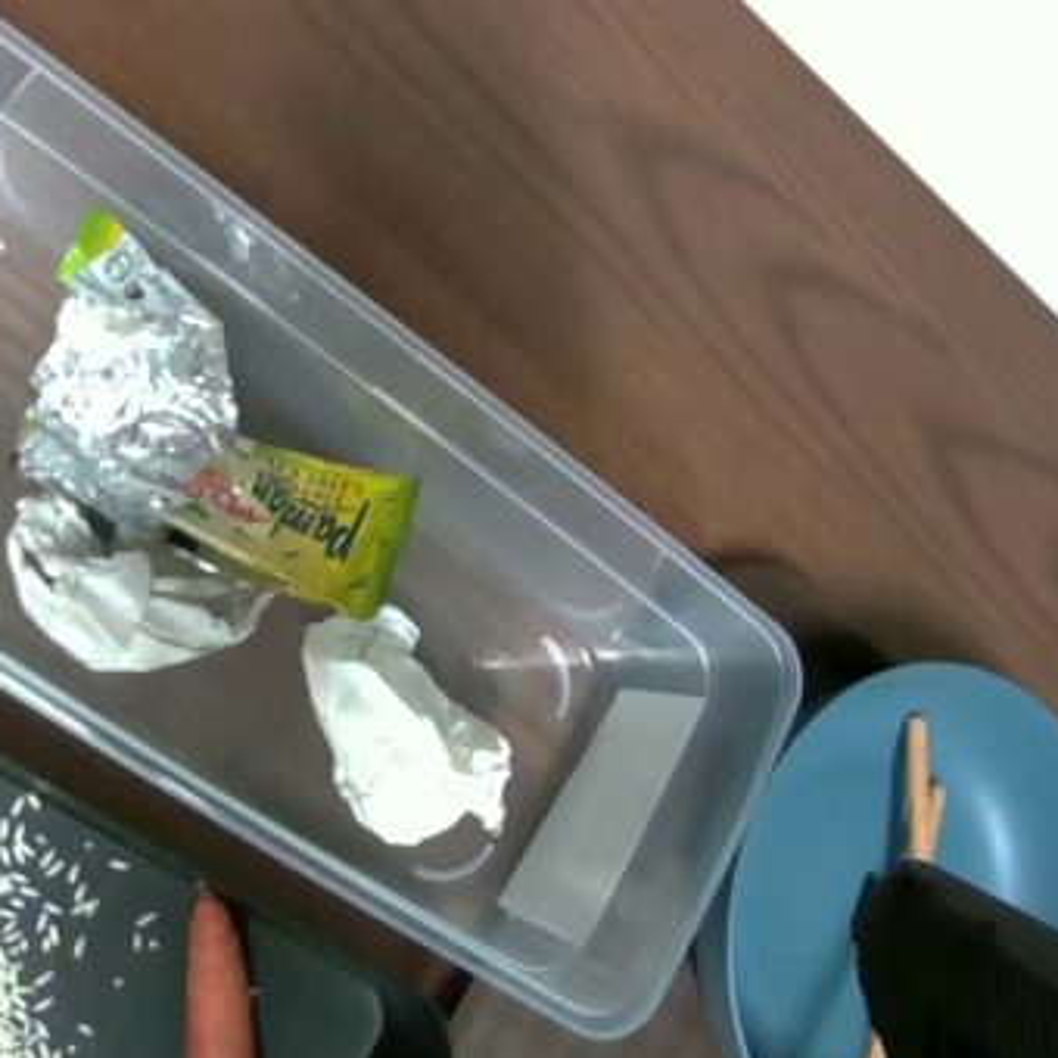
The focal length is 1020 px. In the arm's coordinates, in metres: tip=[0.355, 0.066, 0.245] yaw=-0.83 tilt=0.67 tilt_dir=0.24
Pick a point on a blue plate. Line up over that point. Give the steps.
Blue plate: pixel (1028, 826)
Going straight down, the gripper lands at: (99, 749)
Error right in the picture: about 0.380 m
Error up in the picture: about -0.035 m
Picture right, in the arm's axes = (cos(yaw), sin(yaw)) = (cos(-0.83), sin(-0.83)) = (0.675, -0.738)
Picture up, in the arm's axes = (-sin(yaw), cos(yaw)) = (0.738, 0.675)
Move = error right * picture right + error up * picture up = 0.380 * (0.675, -0.738) + (-0.035) * (0.738, 0.675) = (0.231, -0.304) m
Target = tip + move = (0.355, 0.066) + (0.231, -0.304) = (0.586, -0.238) m
Distance to move = sqrt(0.231^2 + (-0.304)^2) = 0.382 m
Lined up before the move (within 0.02 m)? 0.382 >= 0.02, so no
